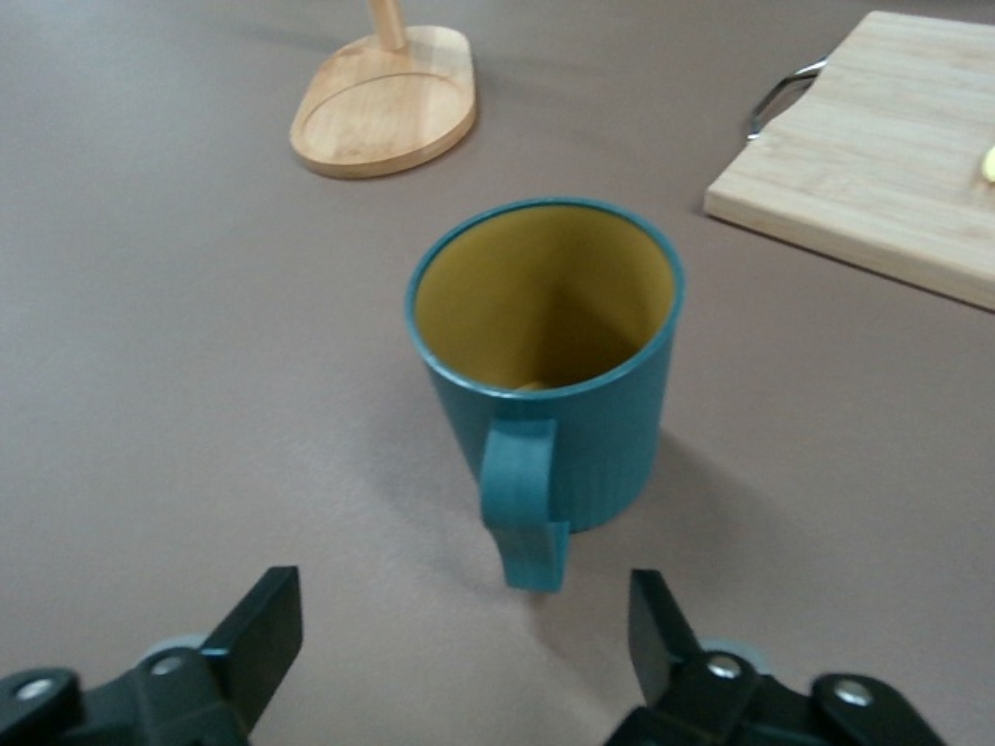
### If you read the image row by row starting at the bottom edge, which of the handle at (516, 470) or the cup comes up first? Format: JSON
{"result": "the handle"}

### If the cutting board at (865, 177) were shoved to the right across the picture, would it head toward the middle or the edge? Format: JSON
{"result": "the edge"}

